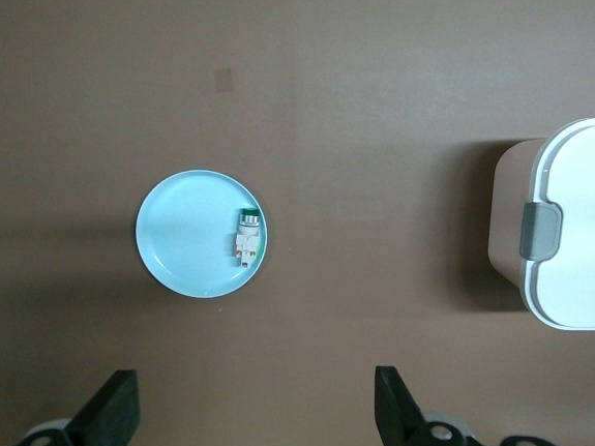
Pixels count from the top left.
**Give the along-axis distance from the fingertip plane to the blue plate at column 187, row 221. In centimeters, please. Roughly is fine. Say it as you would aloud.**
forty-two centimetres

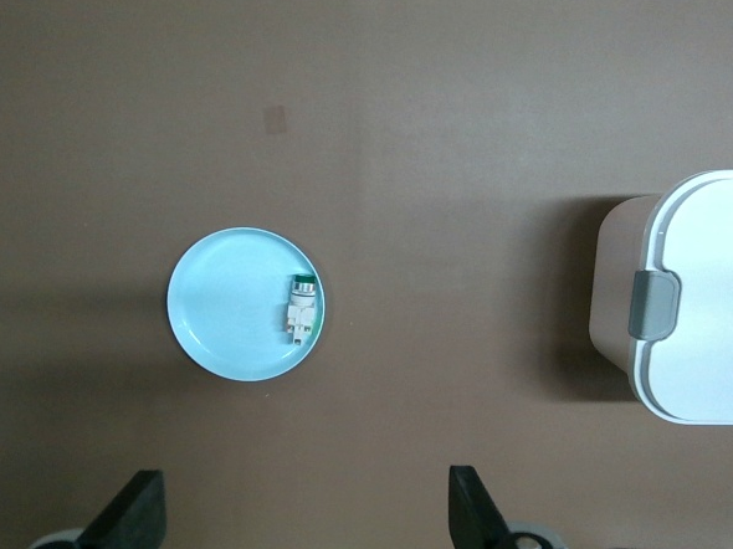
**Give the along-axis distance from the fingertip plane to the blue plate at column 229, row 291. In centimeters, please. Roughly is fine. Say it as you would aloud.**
forty-two centimetres

